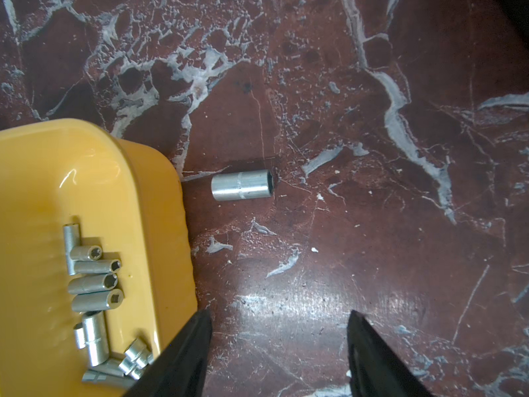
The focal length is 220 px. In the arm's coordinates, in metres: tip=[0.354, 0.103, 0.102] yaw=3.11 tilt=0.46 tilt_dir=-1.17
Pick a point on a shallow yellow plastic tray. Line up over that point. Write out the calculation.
Shallow yellow plastic tray: at (50, 174)
Spot straight below the gripper: (299, 255)
Error right in the picture ≈ -0.245 m
Error up in the picture ≈ 0.060 m
Picture right, in the arm's axes = (cos(yaw), sin(yaw)) = (cos(3.11), sin(3.11)) = (-1.000, 0.032)
Picture up, in the arm's axes = (-sin(yaw), cos(yaw)) = (-0.032, -1.000)
Move = error right × picture right + error up × picture up = -0.245 × (-1.000, 0.032) + 0.060 × (-0.032, -1.000) = (0.243, -0.068) m
Goal = tip + move = (0.354, 0.103) + (0.243, -0.068) = (0.597, 0.035) m
Length of the move = √(0.243² + (-0.068)²) = 0.252 m
Lined up to begin with (within 0.02 m)? 0.252 ≥ 0.02, so no
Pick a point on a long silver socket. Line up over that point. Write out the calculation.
Long silver socket: at (96, 301)
Spot straight below the gripper: (299, 255)
Error right in the picture ≈ -0.190 m
Error up in the picture ≈ -0.052 m
Picture right, in the arm's axes = (cos(yaw), sin(yaw)) = (cos(3.11), sin(3.11)) = (-1.000, 0.032)
Picture up, in the arm's axes = (-sin(yaw), cos(yaw)) = (-0.032, -1.000)
Move = error right × picture right + error up × picture up = -0.190 × (-1.000, 0.032) + (-0.052) × (-0.032, -1.000) = (0.192, 0.046) m
Goal = tip + move = (0.354, 0.103) + (0.192, 0.046) = (0.546, 0.149) m
Length of the move = √(0.192² + 0.046²) = 0.197 m
Lined up to begin with (within 0.02 m)? 0.197 ≥ 0.02, so no
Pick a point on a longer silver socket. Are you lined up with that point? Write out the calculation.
Longer silver socket: at (242, 185)
Spot straight below the gripper: (299, 255)
Error right in the picture ≈ -0.042 m
Error up in the picture ≈ 0.053 m
Picture right, in the arm's axes = (cos(yaw), sin(yaw)) = (cos(3.11), sin(3.11)) = (-1.000, 0.032)
Picture up, in the arm's axes = (-sin(yaw), cos(yaw)) = (-0.032, -1.000)
Move = error right × picture right + error up × picture up = -0.042 × (-1.000, 0.032) + 0.053 × (-0.032, -1.000) = (0.040, -0.054) m
Goal = tip + move = (0.354, 0.103) + (0.040, -0.054) = (0.394, 0.049) m
Length of the move = √(0.040² + (-0.054)²) = 0.067 m
Lined up (within 0.02 m)? 0.067 ≥ 0.02, so no
